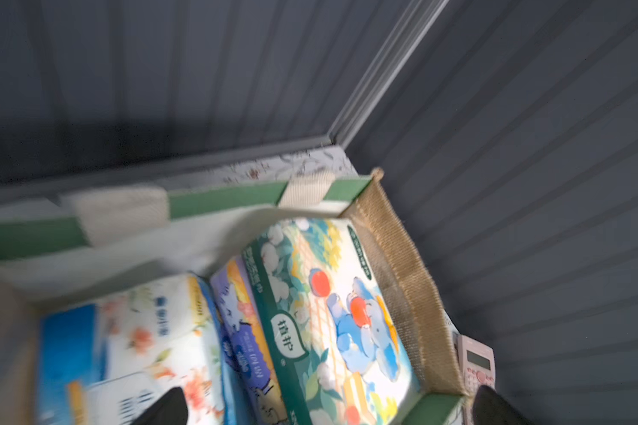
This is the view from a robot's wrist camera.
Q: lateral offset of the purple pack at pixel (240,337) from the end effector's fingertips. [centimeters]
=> Best guess: 6.6 cm left.
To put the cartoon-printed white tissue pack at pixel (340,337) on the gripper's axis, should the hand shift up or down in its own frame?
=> It's down.
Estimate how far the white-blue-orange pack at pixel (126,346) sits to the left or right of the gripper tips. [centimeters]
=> Looks like 11.5 cm left.
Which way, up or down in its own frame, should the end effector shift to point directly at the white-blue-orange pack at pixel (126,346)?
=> Move down.
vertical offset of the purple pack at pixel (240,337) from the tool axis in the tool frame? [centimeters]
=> Move 7.3 cm down.
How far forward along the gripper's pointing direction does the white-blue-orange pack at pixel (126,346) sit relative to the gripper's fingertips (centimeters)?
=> Around 5.8 cm to go.
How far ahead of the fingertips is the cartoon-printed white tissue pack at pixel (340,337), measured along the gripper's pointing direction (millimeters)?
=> 82 mm from the fingertips.
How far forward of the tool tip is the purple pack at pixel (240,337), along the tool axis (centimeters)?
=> About 9.9 cm.
